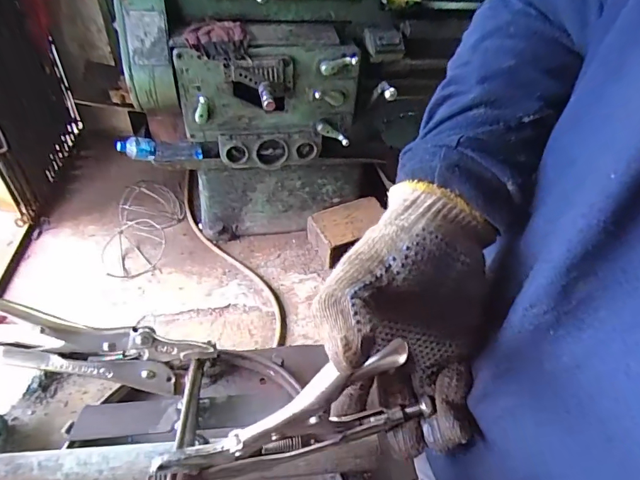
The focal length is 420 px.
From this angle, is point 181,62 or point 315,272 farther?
point 315,272

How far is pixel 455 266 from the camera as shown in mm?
240

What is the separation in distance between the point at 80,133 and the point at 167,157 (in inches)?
40.64

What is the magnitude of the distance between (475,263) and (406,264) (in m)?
0.055

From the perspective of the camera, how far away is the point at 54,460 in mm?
310

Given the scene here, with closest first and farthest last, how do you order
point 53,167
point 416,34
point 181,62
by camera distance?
point 181,62, point 416,34, point 53,167

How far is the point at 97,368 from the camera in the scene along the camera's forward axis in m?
0.308

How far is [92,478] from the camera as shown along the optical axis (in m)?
0.306

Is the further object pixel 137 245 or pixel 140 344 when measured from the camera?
pixel 137 245

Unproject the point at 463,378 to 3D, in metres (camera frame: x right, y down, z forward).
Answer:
(0.094, 0.091, 0.274)

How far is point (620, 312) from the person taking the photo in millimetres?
199

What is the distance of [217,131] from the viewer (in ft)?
4.391

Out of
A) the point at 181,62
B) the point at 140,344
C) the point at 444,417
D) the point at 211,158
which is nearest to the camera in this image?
the point at 444,417

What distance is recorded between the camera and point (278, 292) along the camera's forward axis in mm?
1541

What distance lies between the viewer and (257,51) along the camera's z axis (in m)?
1.183

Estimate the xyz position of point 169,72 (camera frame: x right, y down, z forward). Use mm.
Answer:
(-429, -478, 1191)

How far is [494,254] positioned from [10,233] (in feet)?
6.154

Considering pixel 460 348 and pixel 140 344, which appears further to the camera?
pixel 140 344

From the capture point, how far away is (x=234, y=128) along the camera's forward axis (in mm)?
1346

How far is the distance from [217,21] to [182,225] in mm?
818

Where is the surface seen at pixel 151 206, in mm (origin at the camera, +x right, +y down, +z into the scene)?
(-702, -138, 1738)

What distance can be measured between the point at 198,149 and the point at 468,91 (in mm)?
1335

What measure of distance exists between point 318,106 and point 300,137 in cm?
12.3
